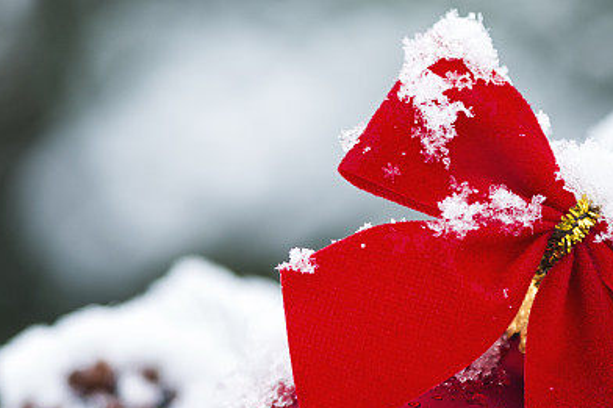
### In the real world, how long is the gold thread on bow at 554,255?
Based on the photo, the length of the gold thread on bow at 554,255 is estimated at 21 mm.

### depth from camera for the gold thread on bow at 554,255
In this image, the depth of the gold thread on bow at 554,255 is roughly 189 mm.

